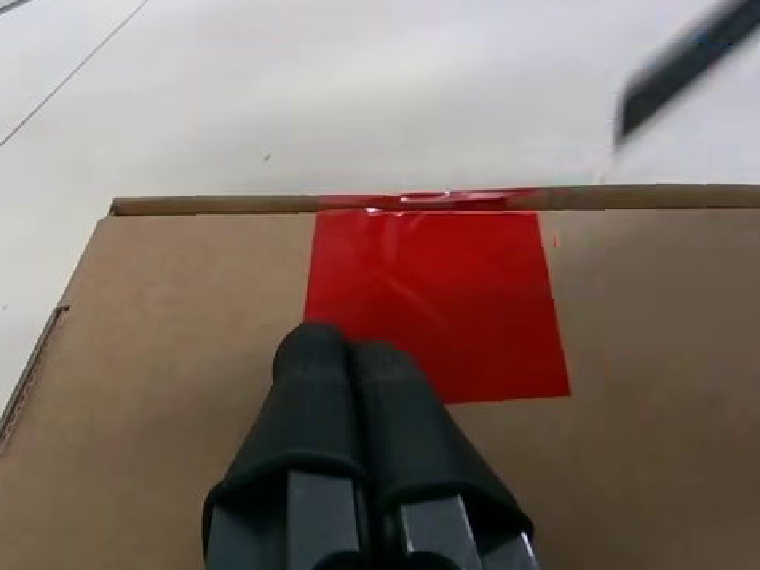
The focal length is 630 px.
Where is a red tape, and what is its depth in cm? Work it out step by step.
Position in the image: (443, 300)
Edge pixels: (305, 305), (554, 308)
Span in pixels = √((554 − 305)² + (308 − 305)²) = 249 px
Actual span ≈ 4.5 cm
Distance = focal length × actual span ÷ span in pixels = 630 × 4.5 ÷ 249 = 11.4 cm
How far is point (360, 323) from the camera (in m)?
0.12
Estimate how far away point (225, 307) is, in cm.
12.2
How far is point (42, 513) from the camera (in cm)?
9.8
